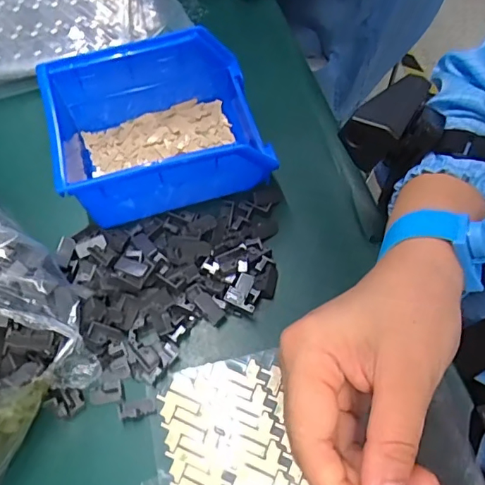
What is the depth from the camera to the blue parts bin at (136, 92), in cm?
34.7
